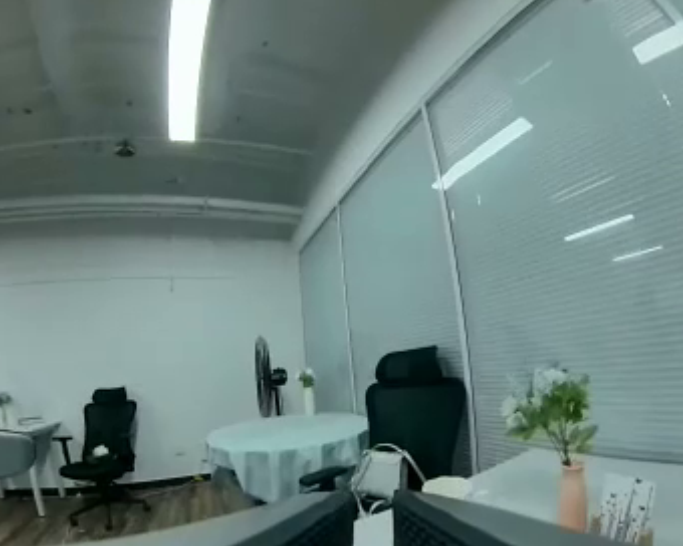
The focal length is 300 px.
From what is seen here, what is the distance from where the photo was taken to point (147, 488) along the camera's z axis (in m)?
2.207

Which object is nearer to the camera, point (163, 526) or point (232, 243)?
point (163, 526)

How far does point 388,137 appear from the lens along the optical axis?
1801 millimetres

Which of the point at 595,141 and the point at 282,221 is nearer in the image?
the point at 595,141

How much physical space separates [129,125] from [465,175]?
3381 mm

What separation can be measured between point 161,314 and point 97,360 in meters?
0.800

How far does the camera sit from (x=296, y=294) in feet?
11.171

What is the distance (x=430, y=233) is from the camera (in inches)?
56.99

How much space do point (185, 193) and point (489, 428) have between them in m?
3.404

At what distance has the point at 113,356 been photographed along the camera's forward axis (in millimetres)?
2572

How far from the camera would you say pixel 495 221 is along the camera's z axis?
109.6 centimetres

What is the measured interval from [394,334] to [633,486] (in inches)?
55.99

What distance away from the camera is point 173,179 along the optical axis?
3111 millimetres

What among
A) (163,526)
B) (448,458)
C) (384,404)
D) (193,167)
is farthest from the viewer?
(193,167)

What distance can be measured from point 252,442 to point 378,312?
104.1 cm

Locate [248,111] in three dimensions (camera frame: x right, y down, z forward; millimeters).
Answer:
(-946, -1661, 2993)

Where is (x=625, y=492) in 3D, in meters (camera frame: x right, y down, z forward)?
(0.421, 0.301, 0.257)

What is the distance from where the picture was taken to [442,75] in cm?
139.0

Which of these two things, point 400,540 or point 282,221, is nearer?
point 400,540

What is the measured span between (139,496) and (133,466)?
45.7cm

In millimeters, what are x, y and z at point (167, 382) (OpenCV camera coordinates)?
(-1741, 1008, 2664)

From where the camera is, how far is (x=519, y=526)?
5.6cm

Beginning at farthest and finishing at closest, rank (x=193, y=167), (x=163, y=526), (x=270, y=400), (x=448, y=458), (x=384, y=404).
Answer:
(x=193, y=167) → (x=270, y=400) → (x=163, y=526) → (x=384, y=404) → (x=448, y=458)
